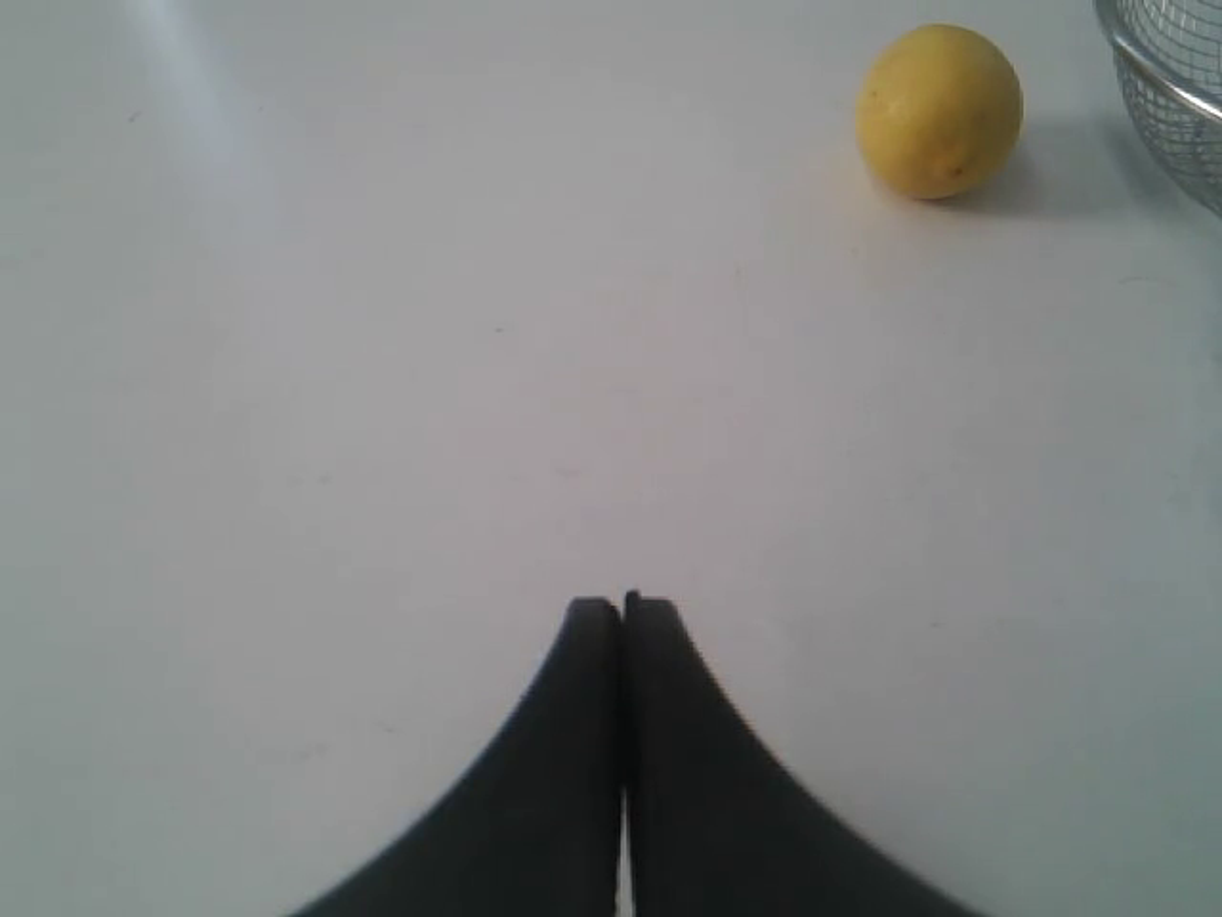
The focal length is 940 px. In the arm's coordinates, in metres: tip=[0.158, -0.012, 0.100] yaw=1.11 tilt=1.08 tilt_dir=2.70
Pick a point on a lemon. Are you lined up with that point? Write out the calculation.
Lemon: at (938, 107)
Spot straight below the gripper: (627, 896)
Gap right in the picture ≈ 0.105 m
Gap up in the picture ≈ 0.231 m
Picture right, in the arm's axes = (cos(yaw), sin(yaw)) = (cos(1.11), sin(1.11)) = (0.445, 0.896)
Picture up, in the arm's axes = (-sin(yaw), cos(yaw)) = (-0.896, 0.445)
Move = gap right × picture right + gap up × picture up = 0.105 × (0.445, 0.896) + 0.231 × (-0.896, 0.445) = (-0.160, 0.197) m
New position = tip + move = (0.158, -0.012) + (-0.160, 0.197) = (-0.002, 0.185) m
Length of the move = √((-0.160)² + 0.197²) = 0.254 m
Lined up (within 0.02 m)? 0.254 ≥ 0.02, so no
